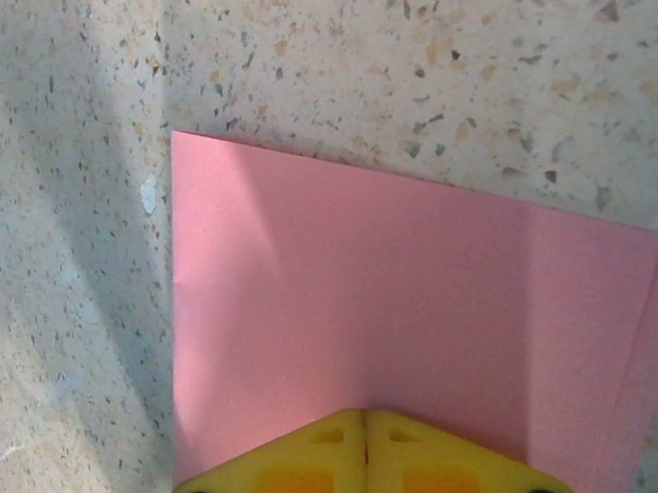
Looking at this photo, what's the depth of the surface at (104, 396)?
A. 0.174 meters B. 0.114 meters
A
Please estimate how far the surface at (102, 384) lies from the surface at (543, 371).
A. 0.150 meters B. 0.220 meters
A
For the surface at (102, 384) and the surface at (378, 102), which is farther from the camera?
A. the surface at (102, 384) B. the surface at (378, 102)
A
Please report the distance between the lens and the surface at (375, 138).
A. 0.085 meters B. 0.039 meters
A
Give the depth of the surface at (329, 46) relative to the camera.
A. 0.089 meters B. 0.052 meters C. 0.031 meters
A
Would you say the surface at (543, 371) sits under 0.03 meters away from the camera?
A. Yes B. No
B
